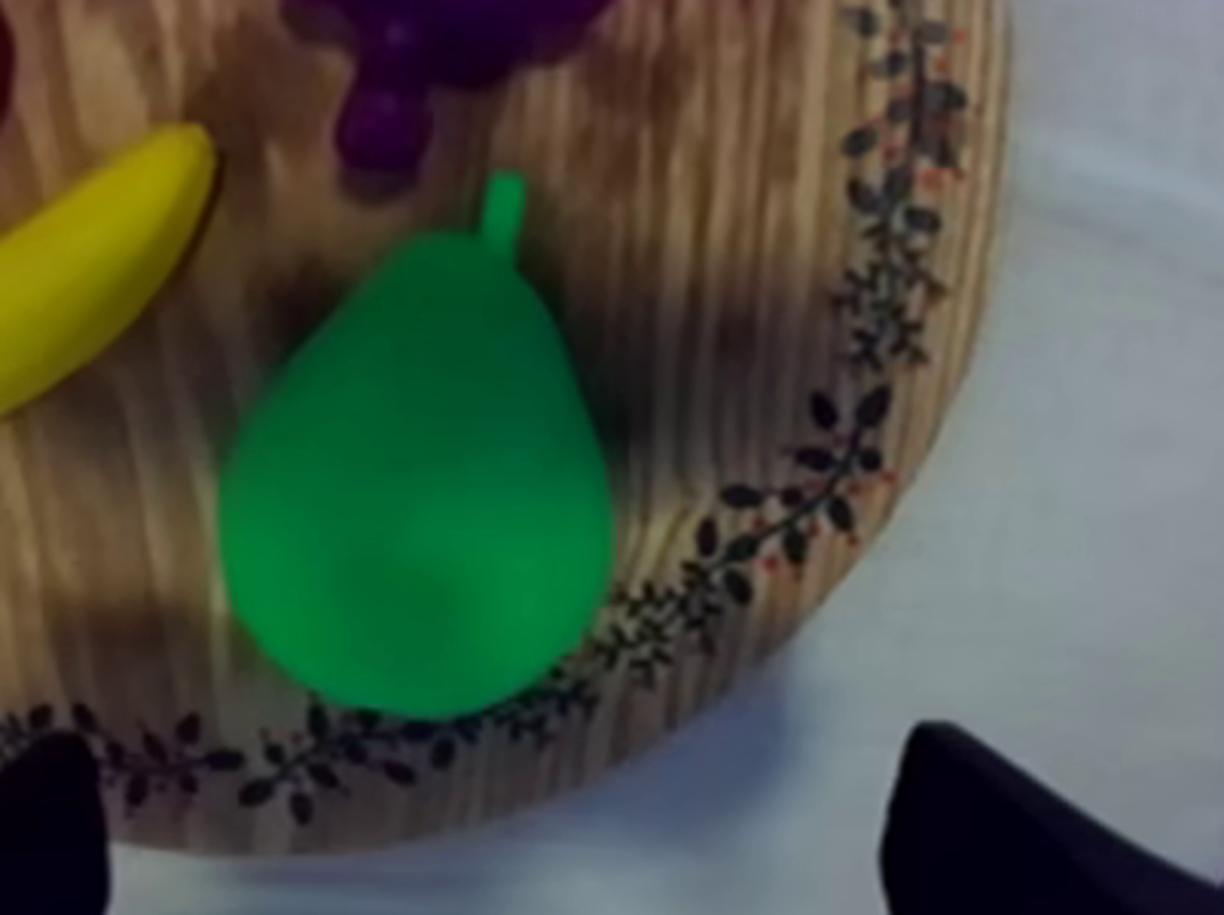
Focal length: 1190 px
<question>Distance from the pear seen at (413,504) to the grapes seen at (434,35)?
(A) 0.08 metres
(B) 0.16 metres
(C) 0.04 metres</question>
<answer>(A) 0.08 metres</answer>
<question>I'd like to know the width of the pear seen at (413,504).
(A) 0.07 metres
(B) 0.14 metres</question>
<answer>(A) 0.07 metres</answer>
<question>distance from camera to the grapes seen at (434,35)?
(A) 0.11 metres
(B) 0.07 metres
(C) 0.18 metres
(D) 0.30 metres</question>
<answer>(C) 0.18 metres</answer>
